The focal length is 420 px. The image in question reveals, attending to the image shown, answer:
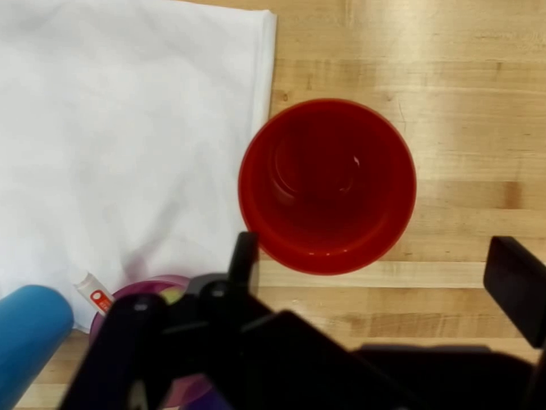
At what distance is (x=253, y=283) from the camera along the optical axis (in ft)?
0.446

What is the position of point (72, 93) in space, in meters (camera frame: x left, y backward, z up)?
(0.171, -0.370, 0.096)

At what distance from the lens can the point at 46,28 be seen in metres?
0.359

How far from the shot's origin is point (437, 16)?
1.152 ft

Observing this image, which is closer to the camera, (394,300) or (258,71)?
(258,71)

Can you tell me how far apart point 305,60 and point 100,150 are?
19.7 centimetres

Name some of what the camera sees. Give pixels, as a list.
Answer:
- purple bowl (148, 285)

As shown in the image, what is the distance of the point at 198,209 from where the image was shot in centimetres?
38.6

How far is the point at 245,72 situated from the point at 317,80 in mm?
63

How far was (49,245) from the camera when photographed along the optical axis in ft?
1.308

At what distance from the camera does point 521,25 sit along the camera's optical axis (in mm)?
350

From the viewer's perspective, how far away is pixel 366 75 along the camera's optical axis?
362 mm

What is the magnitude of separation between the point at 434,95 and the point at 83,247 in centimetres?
34.9

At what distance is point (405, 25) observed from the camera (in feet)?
1.160

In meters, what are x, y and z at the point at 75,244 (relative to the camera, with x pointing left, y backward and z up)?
(0.182, -0.398, -0.037)

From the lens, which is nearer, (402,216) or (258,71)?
(402,216)

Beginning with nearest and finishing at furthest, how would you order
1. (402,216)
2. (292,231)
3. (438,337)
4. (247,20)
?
(402,216)
(292,231)
(247,20)
(438,337)

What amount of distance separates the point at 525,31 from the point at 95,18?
0.367 m
